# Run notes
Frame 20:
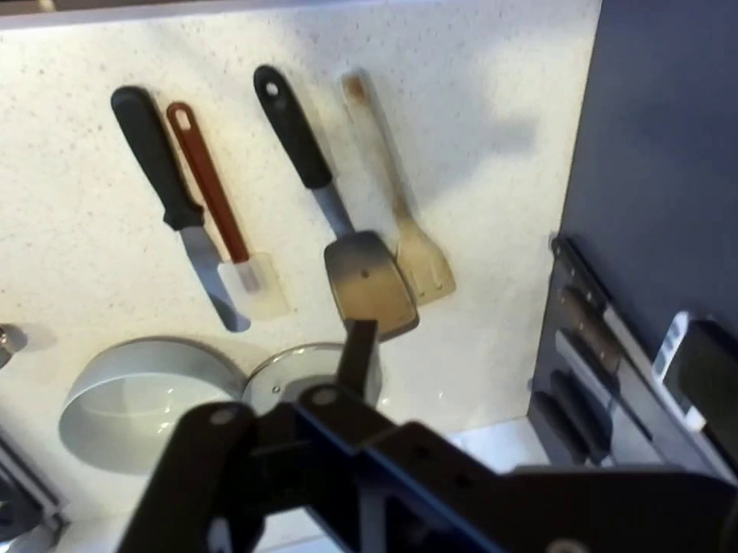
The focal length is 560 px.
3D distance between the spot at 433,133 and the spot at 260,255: 20.5 cm
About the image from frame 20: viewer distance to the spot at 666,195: 40.5 cm
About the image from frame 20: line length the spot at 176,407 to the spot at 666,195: 55.8 cm
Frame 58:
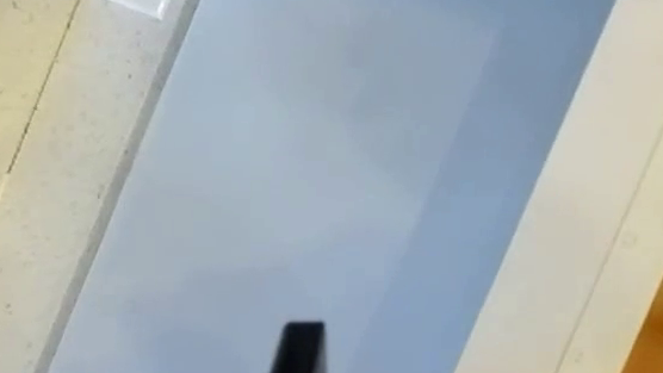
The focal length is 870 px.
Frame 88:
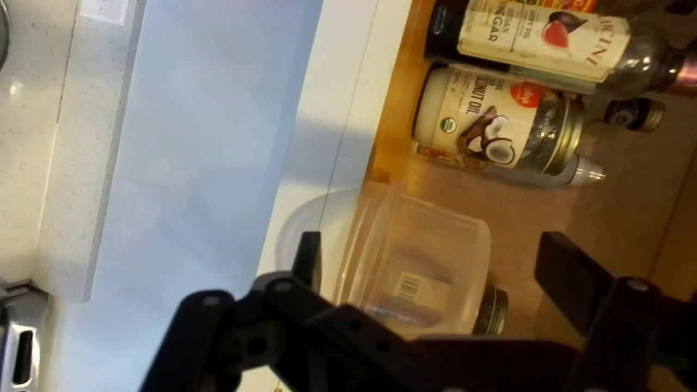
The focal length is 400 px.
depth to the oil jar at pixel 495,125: 34.0 cm
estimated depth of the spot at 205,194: 60.3 cm
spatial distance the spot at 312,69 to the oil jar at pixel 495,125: 18.2 cm
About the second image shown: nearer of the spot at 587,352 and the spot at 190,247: the spot at 587,352
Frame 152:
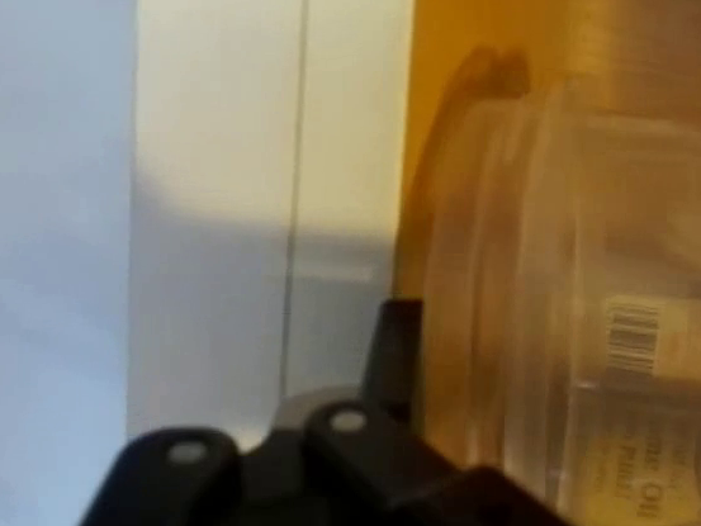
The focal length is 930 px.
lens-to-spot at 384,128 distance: 15.5 cm
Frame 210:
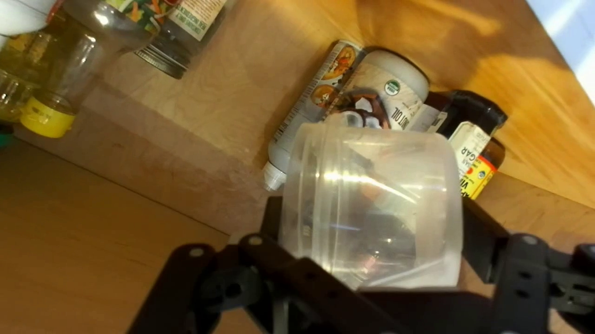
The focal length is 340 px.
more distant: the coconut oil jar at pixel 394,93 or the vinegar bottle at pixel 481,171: the vinegar bottle
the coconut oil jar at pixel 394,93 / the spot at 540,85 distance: 11.9 cm
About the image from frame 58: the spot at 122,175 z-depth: 73.4 cm
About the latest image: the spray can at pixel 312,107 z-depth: 38.0 cm
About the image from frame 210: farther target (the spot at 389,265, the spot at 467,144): the spot at 467,144
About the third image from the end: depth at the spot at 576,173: 40.9 cm
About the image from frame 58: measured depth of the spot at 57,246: 74.6 cm
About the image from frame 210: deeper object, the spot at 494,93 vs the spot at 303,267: the spot at 494,93
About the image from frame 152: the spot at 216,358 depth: 17.6 cm
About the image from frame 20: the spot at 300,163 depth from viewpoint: 49.4 cm
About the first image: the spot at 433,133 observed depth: 50.8 cm
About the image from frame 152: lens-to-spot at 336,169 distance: 16.0 cm
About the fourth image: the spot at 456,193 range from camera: 16.1 cm
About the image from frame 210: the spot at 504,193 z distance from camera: 45.5 cm
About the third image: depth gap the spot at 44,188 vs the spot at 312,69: 40.4 cm
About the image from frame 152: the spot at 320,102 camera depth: 15.8 cm
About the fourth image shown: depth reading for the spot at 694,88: 39.3 cm
